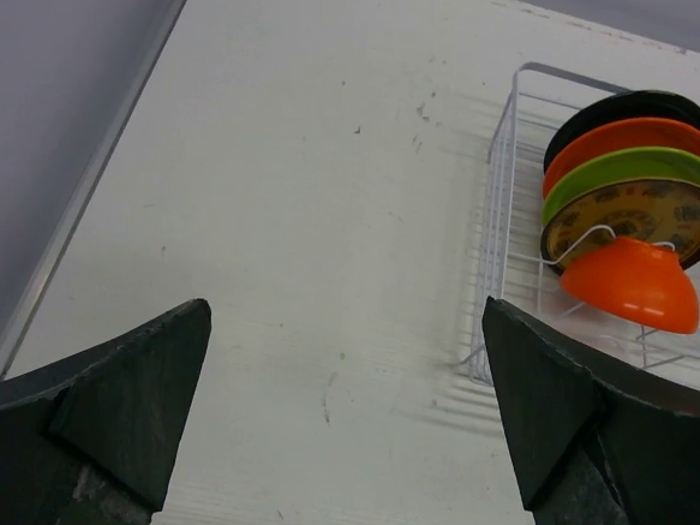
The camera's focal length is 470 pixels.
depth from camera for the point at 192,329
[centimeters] 14.0 centimeters
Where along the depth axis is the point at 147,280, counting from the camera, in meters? 0.429 meters
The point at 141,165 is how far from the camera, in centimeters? 46.8 centimeters
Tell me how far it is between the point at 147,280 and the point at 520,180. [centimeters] 40.2 centimeters
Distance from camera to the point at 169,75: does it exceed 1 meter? No
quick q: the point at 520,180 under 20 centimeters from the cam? No
